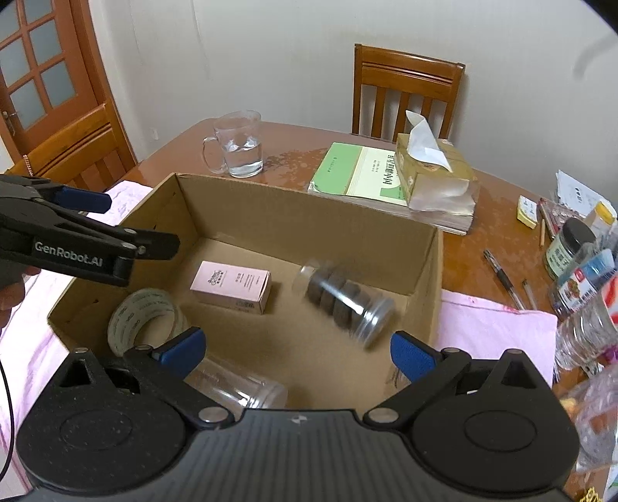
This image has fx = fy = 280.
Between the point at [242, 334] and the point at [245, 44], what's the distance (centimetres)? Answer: approximately 120.2 cm
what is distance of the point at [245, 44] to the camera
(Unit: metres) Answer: approximately 0.929 m
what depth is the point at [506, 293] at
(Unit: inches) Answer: approximately 11.3 in
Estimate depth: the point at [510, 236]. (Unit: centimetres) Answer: approximately 34.7 cm
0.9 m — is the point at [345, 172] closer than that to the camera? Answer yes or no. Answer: yes
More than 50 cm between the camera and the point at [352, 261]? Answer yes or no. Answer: no
